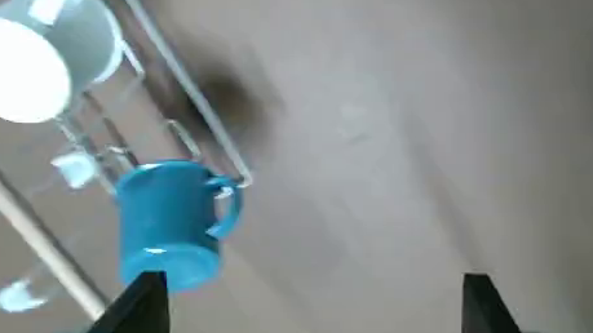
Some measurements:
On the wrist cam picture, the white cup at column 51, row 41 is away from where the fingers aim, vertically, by 78 millimetres up.
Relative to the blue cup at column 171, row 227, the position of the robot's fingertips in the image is lower.
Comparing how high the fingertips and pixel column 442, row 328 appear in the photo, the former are higher.
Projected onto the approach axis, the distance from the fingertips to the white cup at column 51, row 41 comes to 134 millimetres.
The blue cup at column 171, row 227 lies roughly 197 millimetres from the fingertips.
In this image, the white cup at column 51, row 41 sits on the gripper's left.
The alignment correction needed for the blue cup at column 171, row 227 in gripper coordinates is 106 millimetres left and 40 millimetres down.
